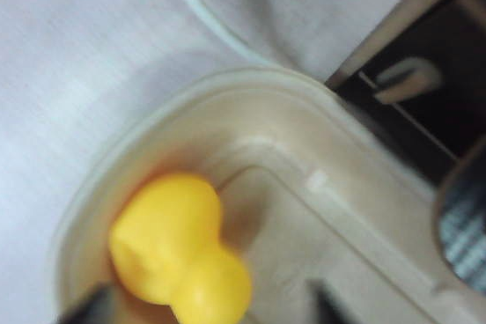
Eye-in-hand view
Measure the gap from the fingertips to the yellow duck doll at 179,250. Report lengths in metres. approx. 0.039 metres
